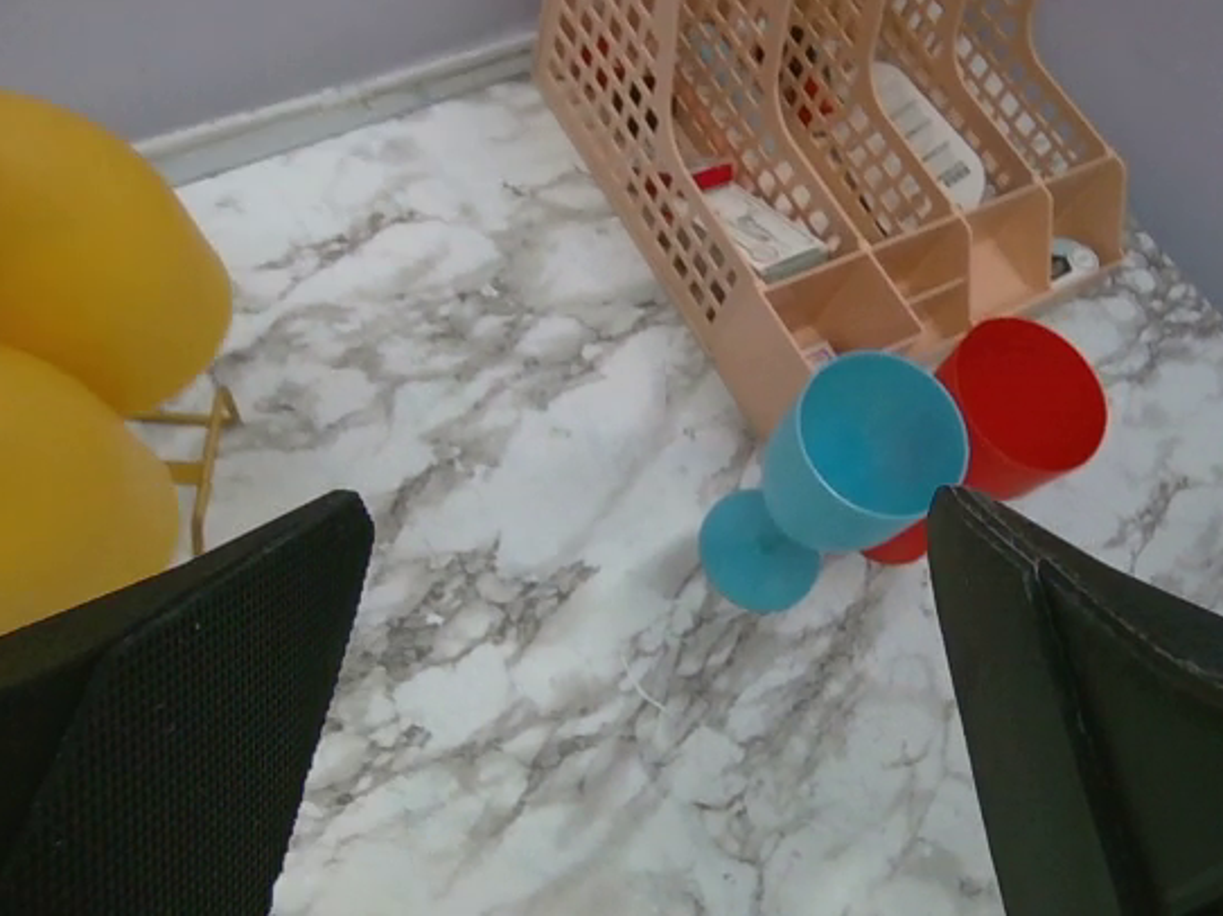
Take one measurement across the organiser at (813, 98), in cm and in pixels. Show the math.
True size ≈ 38.1 cm
Opposite edges: (567, 133), (1095, 133)
Size in the image = 1095 - 567 = 528 px
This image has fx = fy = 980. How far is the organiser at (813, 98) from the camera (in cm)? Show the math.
Distance = focal length × true size / size in the image = 980 × 38.1 / 528 = 70.7 cm
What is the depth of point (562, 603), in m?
0.530
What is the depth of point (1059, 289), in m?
0.703
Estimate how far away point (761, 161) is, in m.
0.638
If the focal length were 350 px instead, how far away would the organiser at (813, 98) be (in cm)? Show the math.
Distance = focal length × true size / size in the image = 350 × 38.1 / 528 = 25.3 cm
